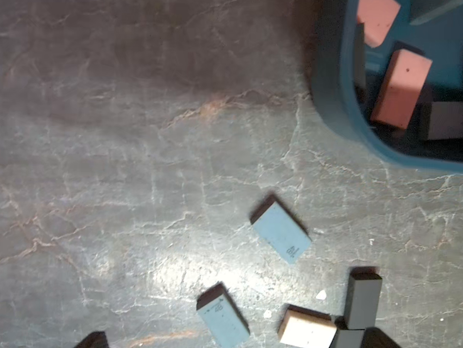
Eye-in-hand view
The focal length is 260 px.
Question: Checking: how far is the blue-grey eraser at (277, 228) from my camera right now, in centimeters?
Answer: 19.3 cm

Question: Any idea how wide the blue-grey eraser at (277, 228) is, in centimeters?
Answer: 2.4 cm

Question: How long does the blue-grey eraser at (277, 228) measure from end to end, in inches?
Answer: 1.7 in

